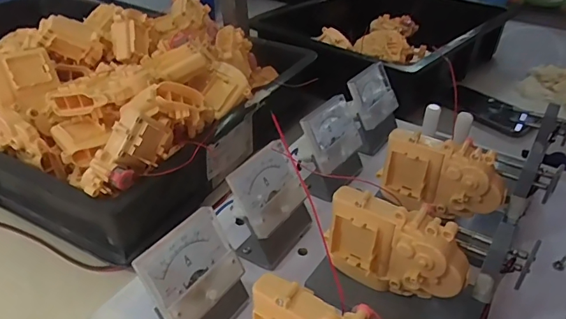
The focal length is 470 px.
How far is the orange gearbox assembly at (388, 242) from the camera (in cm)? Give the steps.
Edge pixels: (326, 232), (468, 271)
Real size: about 10.3 cm
Size in pixels = sqrt((468 - 326)^2 + (271 - 232)^2) = 147 px
Distance from the camera = focal length * real size / size in pixels = 470 * 10.3 / 147 = 32.9 cm
